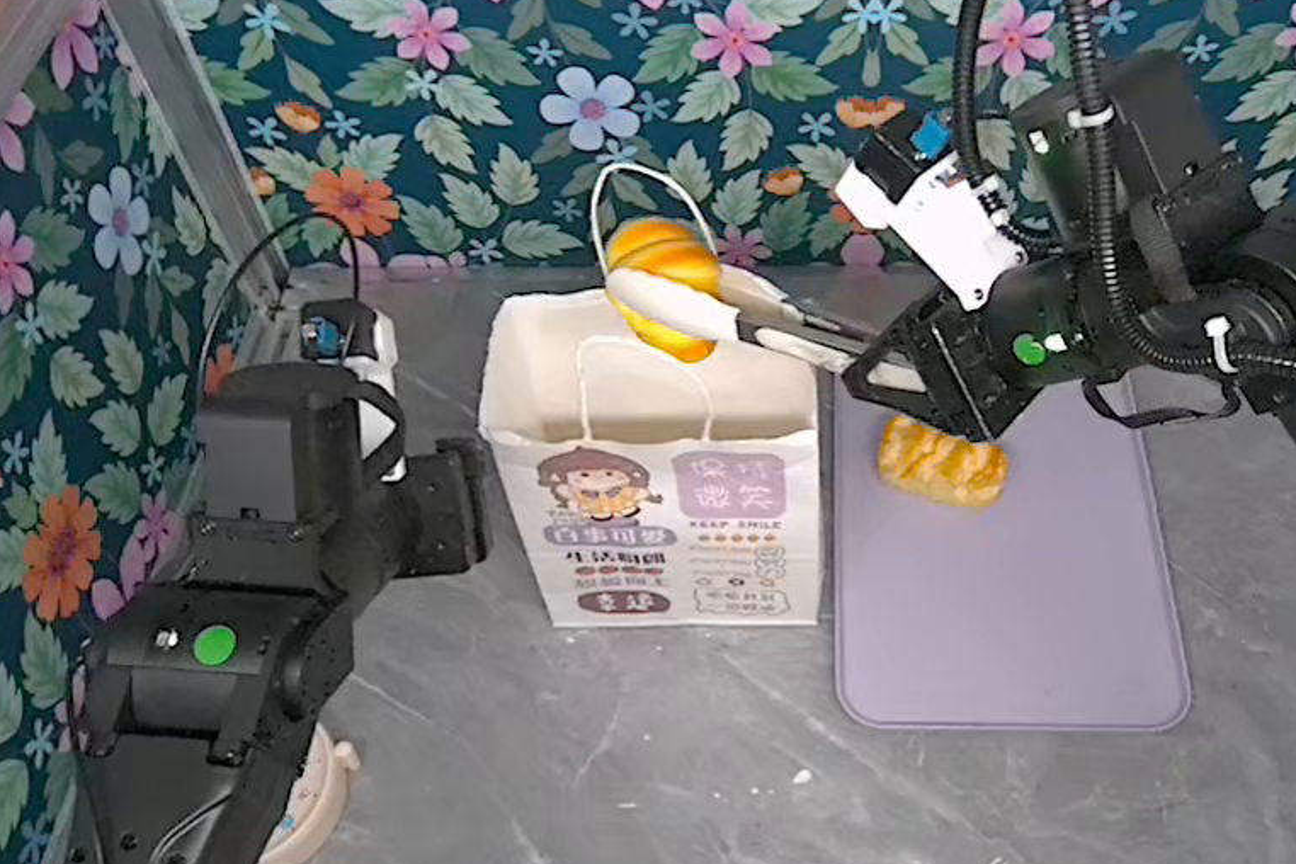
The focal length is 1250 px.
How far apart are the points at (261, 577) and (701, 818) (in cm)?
47.2
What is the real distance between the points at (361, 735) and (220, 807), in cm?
52.7
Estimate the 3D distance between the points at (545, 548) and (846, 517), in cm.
26.6
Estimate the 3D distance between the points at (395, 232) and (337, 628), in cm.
78.7
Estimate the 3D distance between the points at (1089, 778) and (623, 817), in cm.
34.1
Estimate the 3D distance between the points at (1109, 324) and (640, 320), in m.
0.296
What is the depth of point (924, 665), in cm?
95.5
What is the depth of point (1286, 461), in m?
1.092
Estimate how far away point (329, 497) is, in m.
0.539
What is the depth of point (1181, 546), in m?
1.033
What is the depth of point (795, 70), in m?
1.084
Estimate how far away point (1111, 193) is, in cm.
49.2
